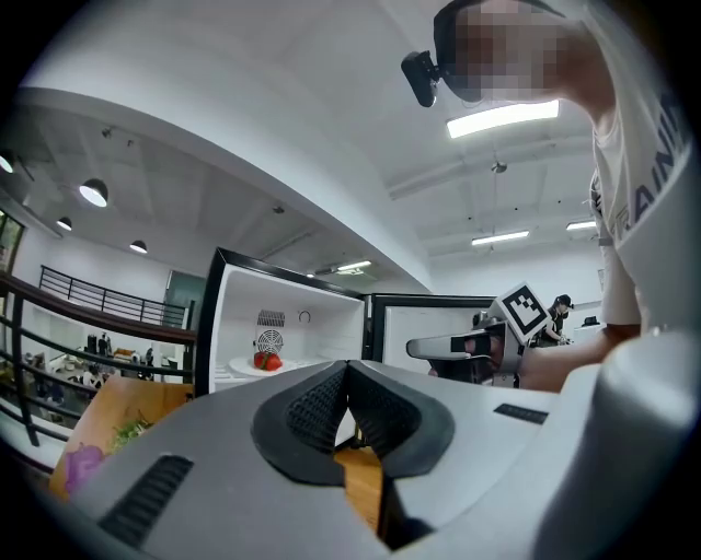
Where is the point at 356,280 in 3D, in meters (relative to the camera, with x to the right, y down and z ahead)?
(0.301, -0.006, 5.643)

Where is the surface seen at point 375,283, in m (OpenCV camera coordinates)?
(0.902, 0.103, 5.391)

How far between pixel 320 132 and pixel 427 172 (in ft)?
6.03

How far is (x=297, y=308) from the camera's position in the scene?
554mm

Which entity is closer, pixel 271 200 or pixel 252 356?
pixel 252 356

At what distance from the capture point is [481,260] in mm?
3810

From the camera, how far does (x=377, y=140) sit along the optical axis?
197.4 centimetres

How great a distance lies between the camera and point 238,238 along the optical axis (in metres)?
3.64

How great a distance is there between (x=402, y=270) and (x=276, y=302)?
2817 millimetres

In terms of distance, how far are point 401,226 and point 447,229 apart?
142.9cm

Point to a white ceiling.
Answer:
[275, 100]

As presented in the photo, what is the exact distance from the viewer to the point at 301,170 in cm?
134.8

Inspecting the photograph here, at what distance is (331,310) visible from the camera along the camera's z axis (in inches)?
22.03

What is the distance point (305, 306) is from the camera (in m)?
0.57

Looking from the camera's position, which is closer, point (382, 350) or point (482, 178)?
point (382, 350)

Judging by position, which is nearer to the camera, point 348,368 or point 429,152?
point 348,368

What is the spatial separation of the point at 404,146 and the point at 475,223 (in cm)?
249.3

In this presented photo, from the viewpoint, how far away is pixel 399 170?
2419 mm
